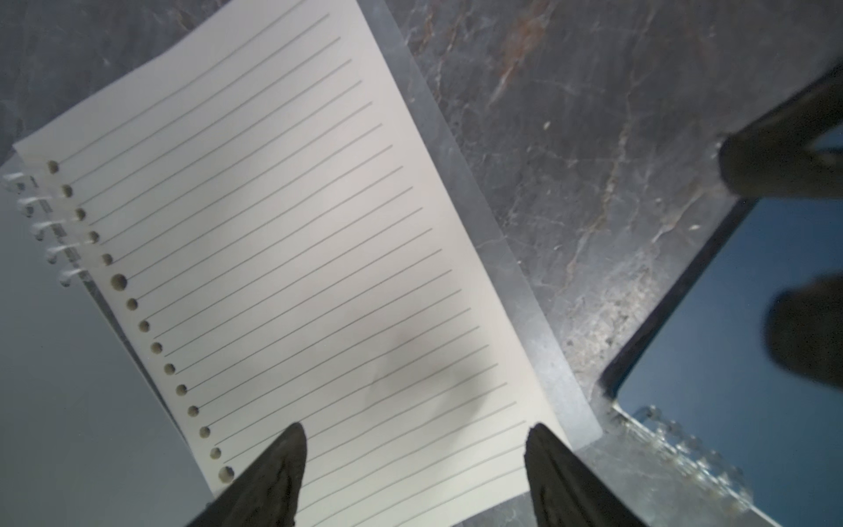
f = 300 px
Prompt: What is the projected distance from the fingertips to the cream lined top page located at 247,169 along the approach direction?
Response: 57 mm

Prompt: Find the left/right offset of the cream lined top page located at 247,169 relative to the tips of the gripper.
Response: left: 67 mm

Prompt: I want to point straight at the cream lined top page located at 247,169. In my camera view, up or down?
Response: up

